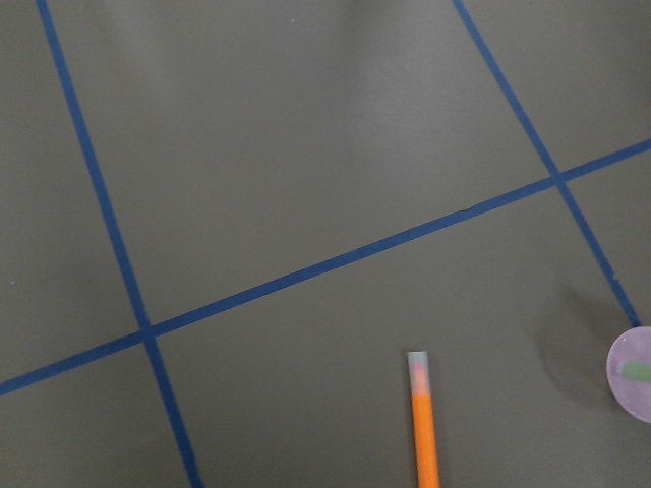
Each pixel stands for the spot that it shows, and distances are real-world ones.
Operator: Work out how far pixel 52,62 is from pixel 246,474.
Robot: The actual distance between pixel 52,62 and pixel 246,474 is close to 41.9 centimeters.
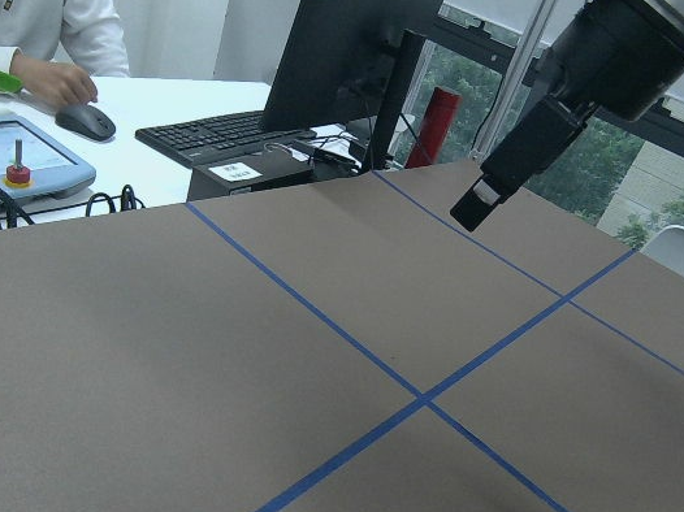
Operator: Work out how far pixel 26,474 is from pixel 628,337.
Robot: The actual distance between pixel 26,474 and pixel 628,337 is close to 76.7 centimeters.
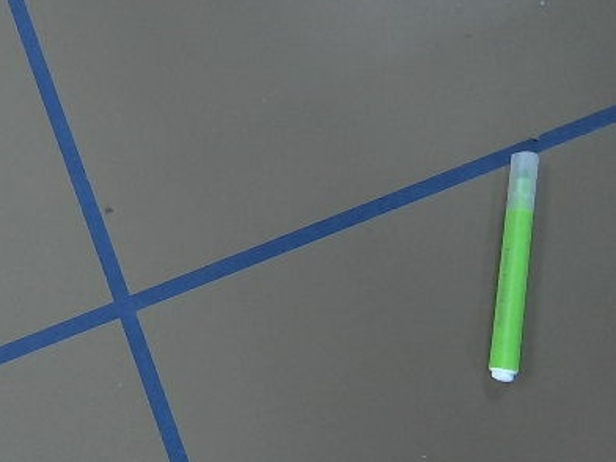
Operator: Work out how far pixel 187,134 is from pixel 311,117.
Robot: The actual distance between pixel 187,134 and pixel 311,117 is close to 7.8 centimeters.
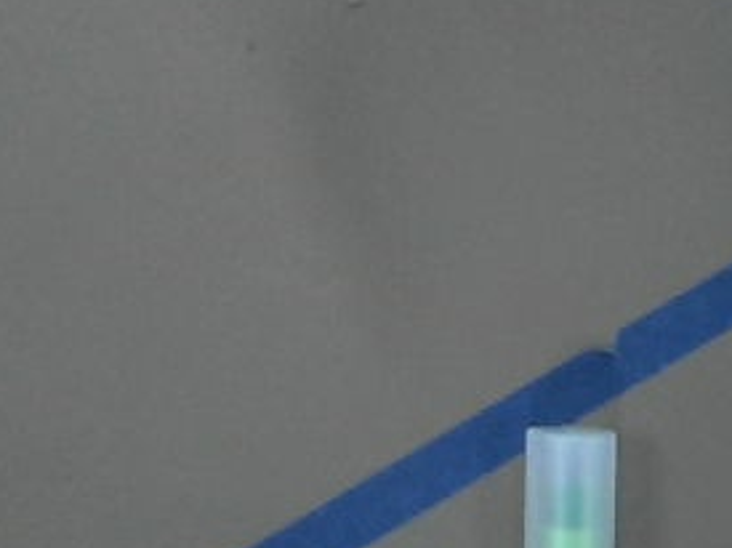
Operator: Work out how far pixel 131,448 is from pixel 570,105.
Robot: The actual distance between pixel 131,448 and pixel 570,105 is close to 10.0 centimeters.
